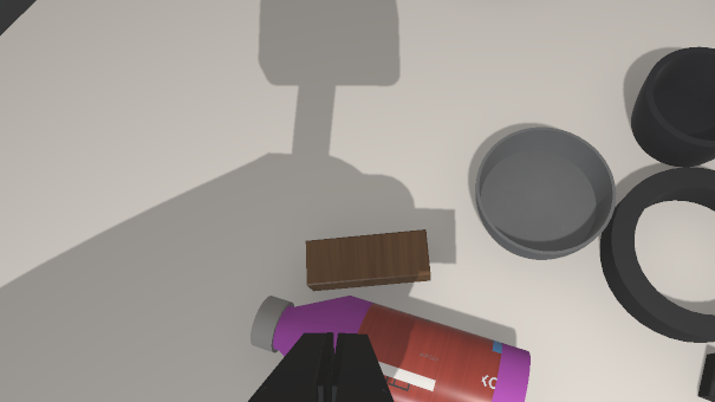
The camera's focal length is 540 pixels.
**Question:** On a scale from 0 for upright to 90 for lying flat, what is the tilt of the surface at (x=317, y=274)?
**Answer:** 90 degrees

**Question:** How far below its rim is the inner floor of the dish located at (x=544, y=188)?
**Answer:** 2.5 centimeters

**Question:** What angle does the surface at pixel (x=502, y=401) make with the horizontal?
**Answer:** 4 degrees

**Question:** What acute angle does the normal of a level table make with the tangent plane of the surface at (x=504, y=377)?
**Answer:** 70 degrees

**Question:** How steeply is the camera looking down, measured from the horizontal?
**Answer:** 69 degrees

